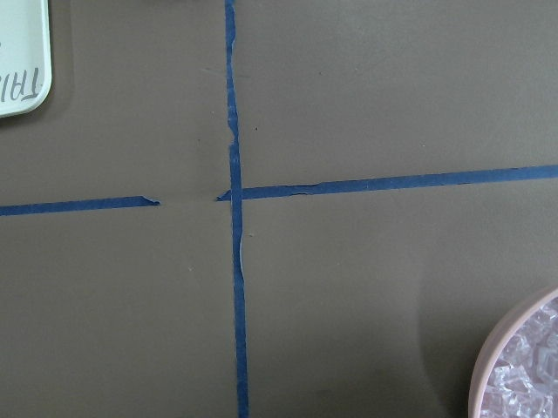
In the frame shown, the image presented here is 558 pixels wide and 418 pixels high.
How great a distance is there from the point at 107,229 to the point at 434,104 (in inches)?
12.38

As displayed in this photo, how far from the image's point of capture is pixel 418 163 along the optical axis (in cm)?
33.5

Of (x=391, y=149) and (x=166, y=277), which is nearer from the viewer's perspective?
(x=391, y=149)

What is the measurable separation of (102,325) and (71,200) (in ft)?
0.41

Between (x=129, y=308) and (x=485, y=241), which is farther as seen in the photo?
(x=129, y=308)

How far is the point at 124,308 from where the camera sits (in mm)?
375

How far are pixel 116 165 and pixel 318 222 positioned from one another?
0.659ft

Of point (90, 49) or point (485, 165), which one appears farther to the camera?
point (90, 49)

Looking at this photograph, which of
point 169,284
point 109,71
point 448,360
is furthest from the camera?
point 109,71

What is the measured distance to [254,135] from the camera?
0.36 meters

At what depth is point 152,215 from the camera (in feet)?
1.23

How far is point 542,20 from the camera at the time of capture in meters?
0.32

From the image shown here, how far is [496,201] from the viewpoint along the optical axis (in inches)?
12.68

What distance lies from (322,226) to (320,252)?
0.071 feet

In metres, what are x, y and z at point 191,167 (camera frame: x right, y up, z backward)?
(-0.082, 0.037, -0.372)

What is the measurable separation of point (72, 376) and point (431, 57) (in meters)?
0.43

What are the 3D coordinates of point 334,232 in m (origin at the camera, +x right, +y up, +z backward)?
(0.046, -0.022, -0.344)

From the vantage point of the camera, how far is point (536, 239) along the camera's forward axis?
0.32 meters

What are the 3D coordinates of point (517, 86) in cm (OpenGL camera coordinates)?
(19.1, 9.8, -32.4)

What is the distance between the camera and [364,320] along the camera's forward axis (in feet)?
1.10

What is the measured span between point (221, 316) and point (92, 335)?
12.8cm

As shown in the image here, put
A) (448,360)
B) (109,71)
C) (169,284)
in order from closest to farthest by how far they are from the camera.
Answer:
(448,360)
(169,284)
(109,71)

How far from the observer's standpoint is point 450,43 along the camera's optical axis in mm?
336
